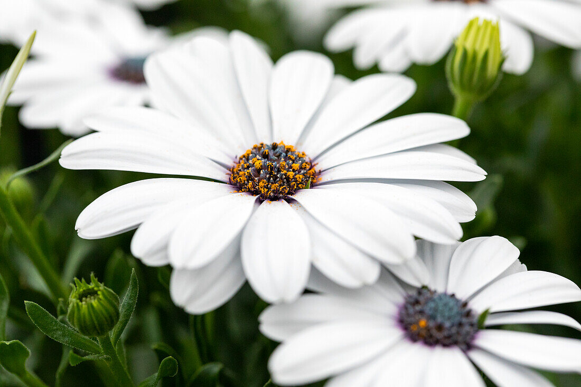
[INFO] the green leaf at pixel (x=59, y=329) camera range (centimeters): 13.2
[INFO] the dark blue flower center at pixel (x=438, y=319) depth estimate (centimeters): 12.5
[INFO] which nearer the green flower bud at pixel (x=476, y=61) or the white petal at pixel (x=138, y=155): white petal
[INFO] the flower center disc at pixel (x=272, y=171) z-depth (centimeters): 14.9
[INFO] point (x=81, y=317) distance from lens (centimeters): 12.7
